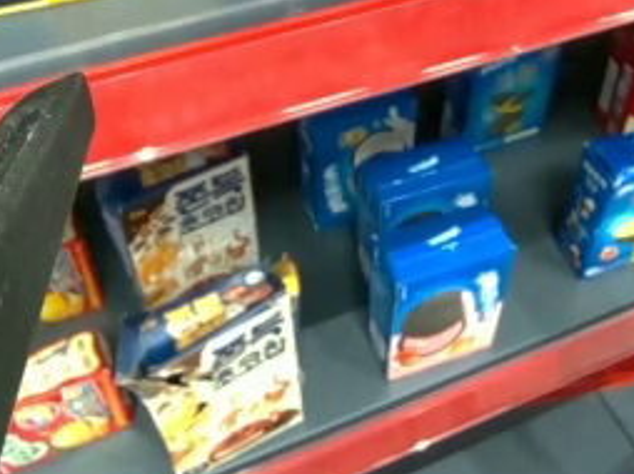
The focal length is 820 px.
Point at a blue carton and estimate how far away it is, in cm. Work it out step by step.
Pixel: (500, 96)
Edges: (444, 119), (552, 88)
Apparent span = sqrt((552 - 444)^2 + (119 - 88)^2) = 112 px
True span: about 11.3 cm
Depth = focal length * true span / apparent span = 820 * 11.3 / 112 = 82.7 cm
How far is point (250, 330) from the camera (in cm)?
54.1
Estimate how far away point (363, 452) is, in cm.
65.9
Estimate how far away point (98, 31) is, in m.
0.245
